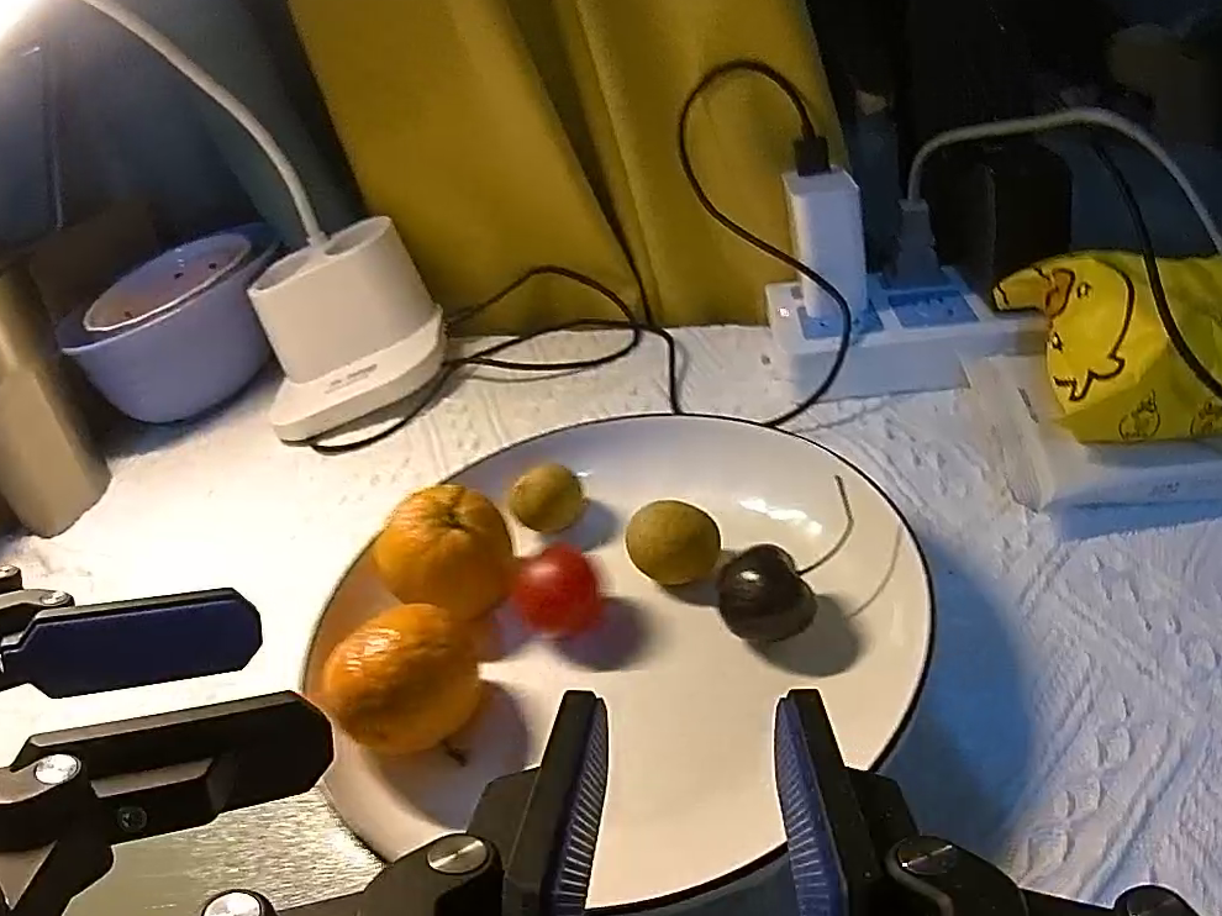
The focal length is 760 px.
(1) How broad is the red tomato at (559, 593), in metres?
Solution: 0.025
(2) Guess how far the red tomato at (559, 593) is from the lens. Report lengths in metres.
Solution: 0.210
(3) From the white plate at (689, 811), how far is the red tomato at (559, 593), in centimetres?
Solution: 7.1
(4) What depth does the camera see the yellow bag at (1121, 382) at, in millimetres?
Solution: 216
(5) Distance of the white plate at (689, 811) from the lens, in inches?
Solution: 6.9
